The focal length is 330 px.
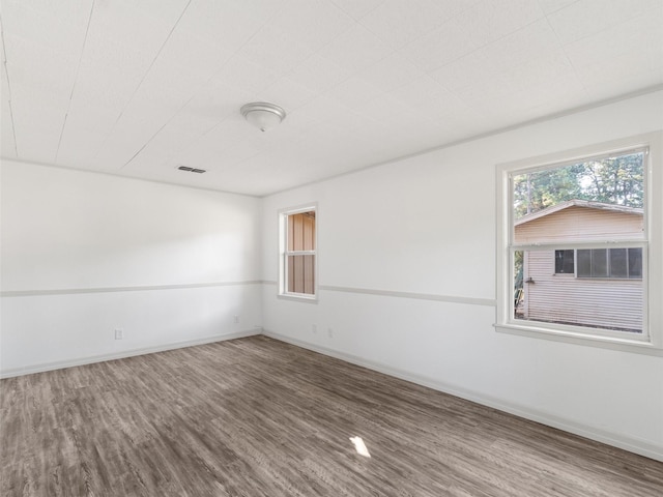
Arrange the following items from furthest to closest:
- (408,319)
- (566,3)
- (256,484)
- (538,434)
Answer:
(408,319) > (538,434) > (256,484) > (566,3)

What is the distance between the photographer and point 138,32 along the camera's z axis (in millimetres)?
1737

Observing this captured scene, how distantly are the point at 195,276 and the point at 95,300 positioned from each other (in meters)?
1.35

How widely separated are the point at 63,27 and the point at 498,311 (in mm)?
3675

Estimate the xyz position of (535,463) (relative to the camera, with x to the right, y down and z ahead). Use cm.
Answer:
(139, 147, 223)

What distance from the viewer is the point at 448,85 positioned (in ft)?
7.51

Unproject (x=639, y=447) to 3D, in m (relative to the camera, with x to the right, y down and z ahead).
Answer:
(2.20, 1.42, 2.32)

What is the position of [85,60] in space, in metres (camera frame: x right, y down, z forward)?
(-1.50, -1.14, 1.98)

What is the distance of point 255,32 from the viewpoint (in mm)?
1745

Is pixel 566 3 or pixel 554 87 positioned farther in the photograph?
pixel 554 87

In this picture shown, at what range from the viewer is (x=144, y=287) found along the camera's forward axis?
482 centimetres

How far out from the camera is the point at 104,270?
4508 millimetres

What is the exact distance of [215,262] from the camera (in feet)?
18.3

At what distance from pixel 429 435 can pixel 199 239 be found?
4.41 metres

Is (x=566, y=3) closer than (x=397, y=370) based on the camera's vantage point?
Yes

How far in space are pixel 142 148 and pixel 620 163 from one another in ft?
14.5

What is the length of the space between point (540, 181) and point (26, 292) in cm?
580

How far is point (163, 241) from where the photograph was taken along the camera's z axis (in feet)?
16.5

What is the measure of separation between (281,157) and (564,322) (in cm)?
327

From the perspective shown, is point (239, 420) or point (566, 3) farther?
point (239, 420)

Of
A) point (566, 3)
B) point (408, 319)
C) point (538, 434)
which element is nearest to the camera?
point (566, 3)

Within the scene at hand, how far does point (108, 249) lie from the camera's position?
455 cm

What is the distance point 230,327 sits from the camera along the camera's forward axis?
224 inches
